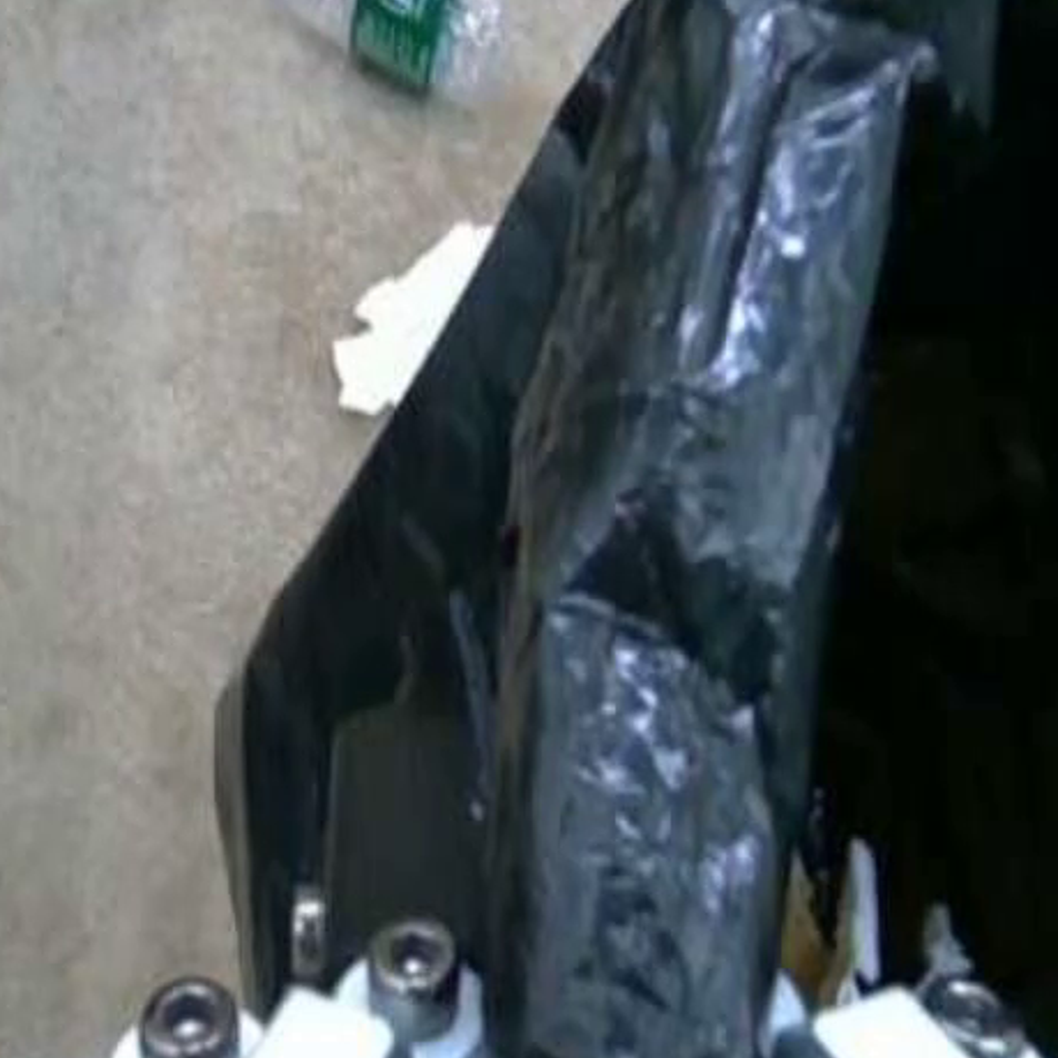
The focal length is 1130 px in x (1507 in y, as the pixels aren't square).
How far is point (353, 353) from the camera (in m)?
0.614
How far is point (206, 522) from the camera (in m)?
0.570
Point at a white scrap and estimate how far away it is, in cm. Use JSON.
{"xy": [406, 307], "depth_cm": 62.2}
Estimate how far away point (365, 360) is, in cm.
61.2
